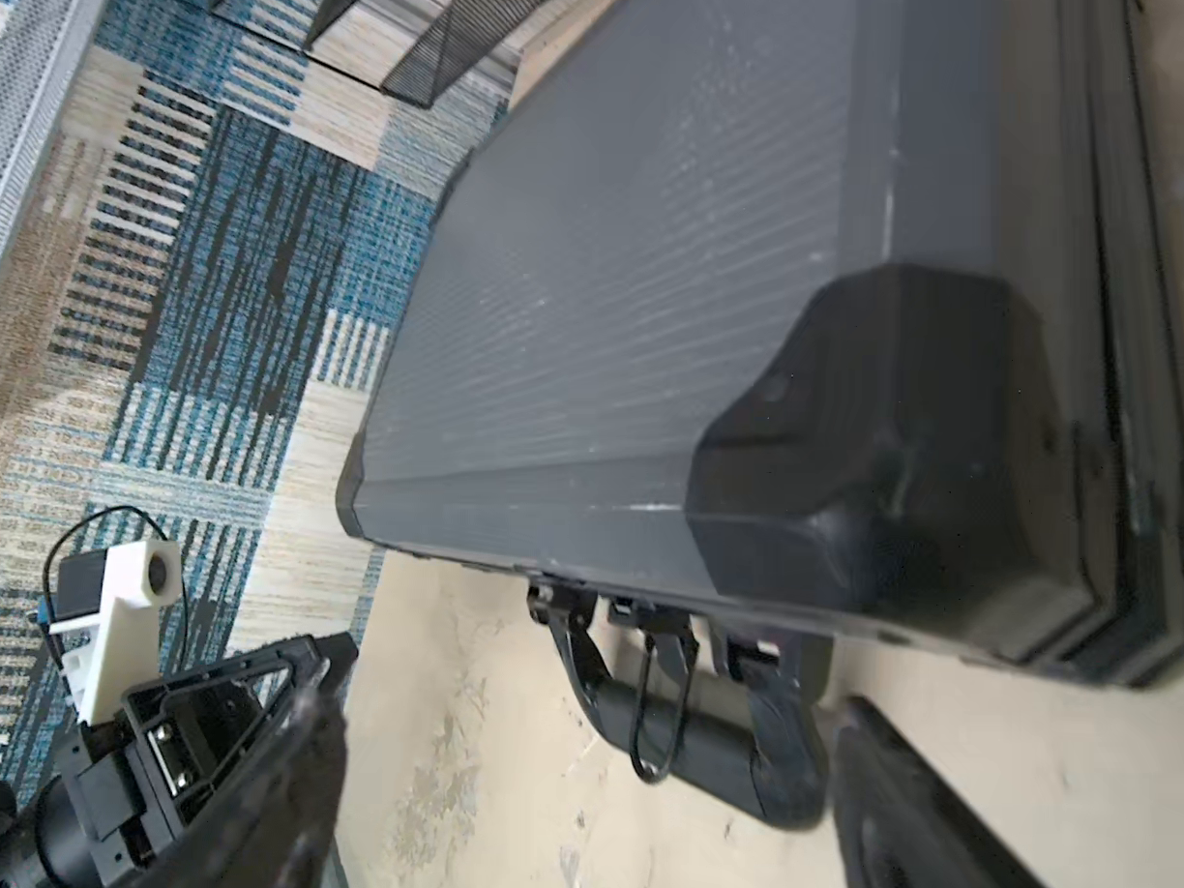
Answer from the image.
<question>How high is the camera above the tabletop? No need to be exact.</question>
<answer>It's 21 cm up.</answer>
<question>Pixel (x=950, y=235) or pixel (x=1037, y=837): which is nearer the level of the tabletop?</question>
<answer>It's pixel (x=1037, y=837).</answer>
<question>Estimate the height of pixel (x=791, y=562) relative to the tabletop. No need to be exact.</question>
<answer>It's 13 cm up.</answer>
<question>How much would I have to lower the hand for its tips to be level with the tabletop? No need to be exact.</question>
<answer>The tips are 15 cm up.</answer>
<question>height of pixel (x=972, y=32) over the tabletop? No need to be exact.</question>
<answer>It's 11 cm up.</answer>
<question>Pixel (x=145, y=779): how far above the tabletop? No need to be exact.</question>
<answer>It's 18 cm up.</answer>
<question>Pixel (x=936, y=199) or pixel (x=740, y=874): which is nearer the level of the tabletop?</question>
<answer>It's pixel (x=740, y=874).</answer>
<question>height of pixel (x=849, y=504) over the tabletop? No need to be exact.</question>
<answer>It's 13 cm up.</answer>
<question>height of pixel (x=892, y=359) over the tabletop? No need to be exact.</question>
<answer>It's 13 cm up.</answer>
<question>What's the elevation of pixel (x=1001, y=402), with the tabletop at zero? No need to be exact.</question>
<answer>It's 12 cm up.</answer>
